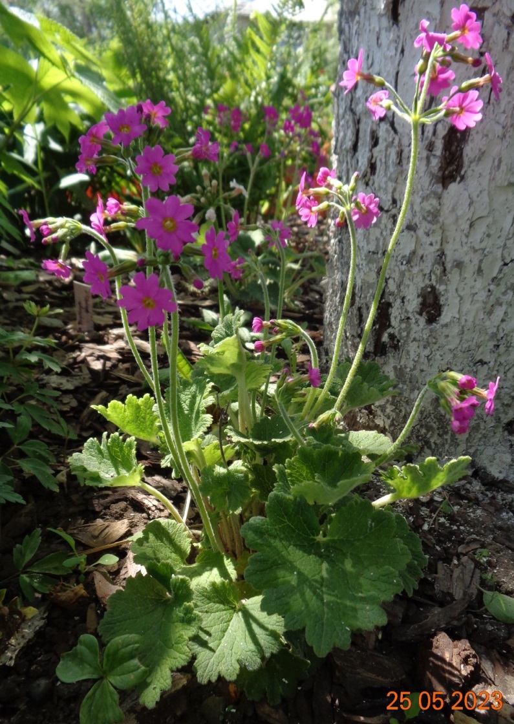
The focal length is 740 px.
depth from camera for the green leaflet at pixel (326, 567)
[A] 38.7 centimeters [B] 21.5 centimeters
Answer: A
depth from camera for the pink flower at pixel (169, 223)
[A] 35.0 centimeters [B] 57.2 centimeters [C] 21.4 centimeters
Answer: A
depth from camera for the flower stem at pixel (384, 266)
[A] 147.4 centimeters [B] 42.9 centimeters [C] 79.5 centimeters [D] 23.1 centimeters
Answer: B
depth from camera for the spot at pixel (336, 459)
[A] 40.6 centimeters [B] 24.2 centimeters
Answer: A
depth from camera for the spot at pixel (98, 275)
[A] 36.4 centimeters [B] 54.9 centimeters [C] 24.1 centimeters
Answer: A
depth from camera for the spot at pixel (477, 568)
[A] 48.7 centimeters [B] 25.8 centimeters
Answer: A
